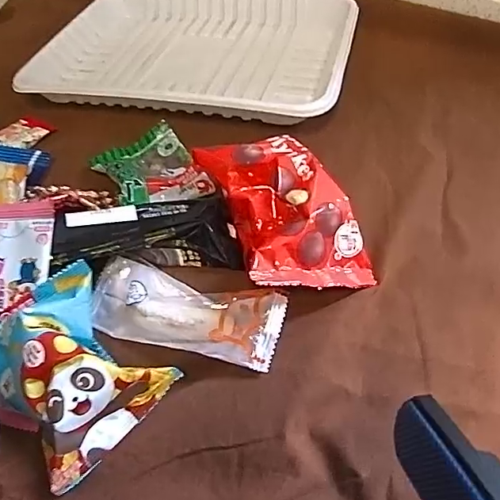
[request] Which way would a fan aimed from the panda packet at (48, 371) at the green packet at (154, 167) push the air, left or right as seen by the camera?
[reply] Right.
[request] If the hand sits mid-frame, which side of it, right or left, has less room to spare because of the green packet at (154, 167)?
[reply] Left.
[request] Left or right: which direction should I push the panda packet at (48, 371) to widen its gap from the photo's centre line?
[reply] Left.
